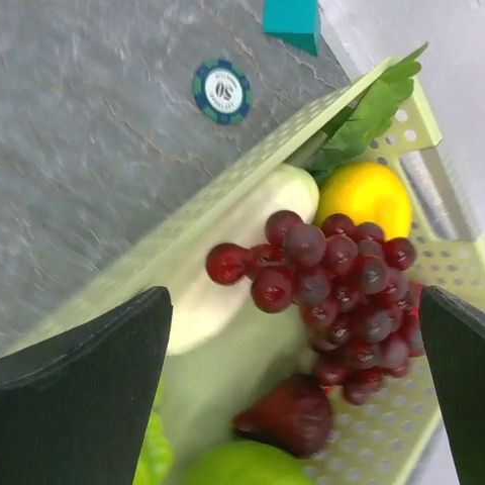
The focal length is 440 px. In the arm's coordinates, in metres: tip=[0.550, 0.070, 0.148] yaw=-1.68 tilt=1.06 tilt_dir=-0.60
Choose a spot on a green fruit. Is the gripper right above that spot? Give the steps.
Green fruit: at (243, 462)
Going straight down, the gripper lands at: (203, 279)
Error right in the image: about 0.030 m
Error up in the image: about -0.101 m
Image right, in the arm's axes = (cos(yaw), sin(yaw)) = (cos(-1.68), sin(-1.68)) = (-0.109, -0.994)
Image up, in the arm's axes = (-sin(yaw), cos(yaw)) = (0.994, -0.109)
Move = error right * image right + error up * image up = 0.030 * (-0.109, -0.994) + (-0.101) * (0.994, -0.109) = (-0.104, -0.019) m
Target = tip + move = (0.550, 0.070) + (-0.104, -0.019) = (0.446, 0.051) m
Length of the move = sqrt((-0.104)^2 + (-0.019)^2) = 0.106 m
Lined up (within 0.02 m)? 0.106 >= 0.02, so no
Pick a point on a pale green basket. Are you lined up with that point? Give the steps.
Pale green basket: at (216, 378)
Going straight down, the gripper lands at: (203, 279)
Error right in the image: about 0.043 m
Error up in the image: about -0.071 m
Image right, in the arm's axes = (cos(yaw), sin(yaw)) = (cos(-1.68), sin(-1.68)) = (-0.109, -0.994)
Image up, in the arm's axes = (-sin(yaw), cos(yaw)) = (0.994, -0.109)
Move = error right * image right + error up * image up = 0.043 * (-0.109, -0.994) + (-0.071) * (0.994, -0.109) = (-0.075, -0.035) m
Target = tip + move = (0.550, 0.070) + (-0.075, -0.035) = (0.475, 0.035) m
Length of the move = sqrt((-0.075)^2 + (-0.035)^2) = 0.083 m
Lined up (within 0.02 m)? 0.083 >= 0.02, so no
